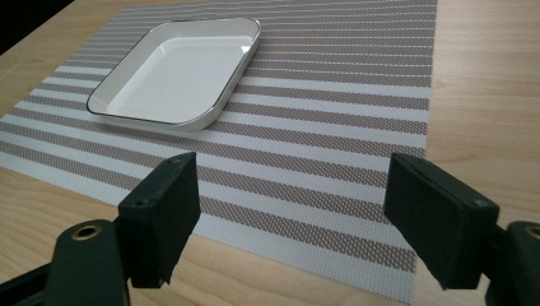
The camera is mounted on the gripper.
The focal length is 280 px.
**how far between the dish seen at column 178, row 70 and pixel column 410, row 98
Report lengths in inches.**
roughly 9.0 inches

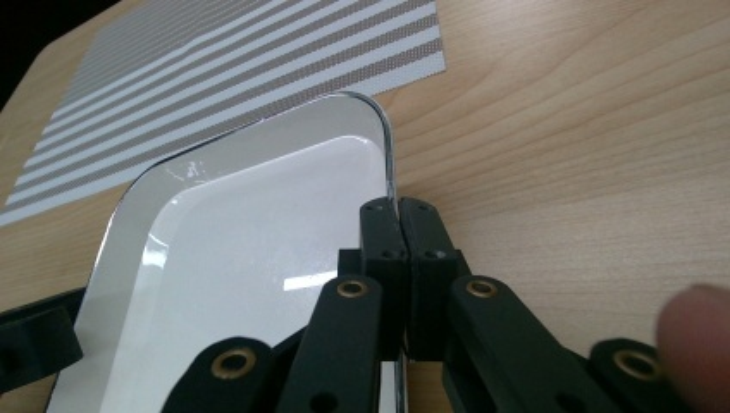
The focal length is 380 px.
**how far between pixel column 531, row 219 and pixel column 433, row 107
Report lengths in inches.**
roughly 3.0 inches

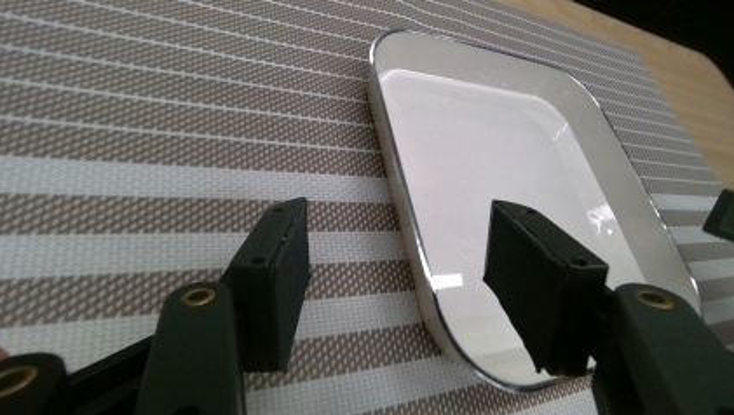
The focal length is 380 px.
**how far between pixel column 567, row 86 and the tray seen at column 509, row 145
Report lengths in inches.**
roughly 2.4 inches

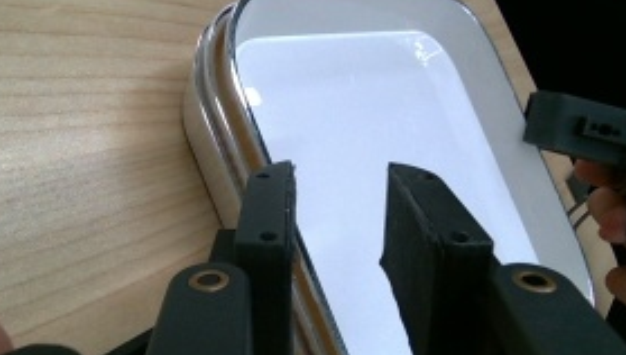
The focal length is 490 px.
**how far between pixel column 14, row 275 and the tray seen at column 362, row 77
Report lengths in inches.**
roughly 5.7 inches

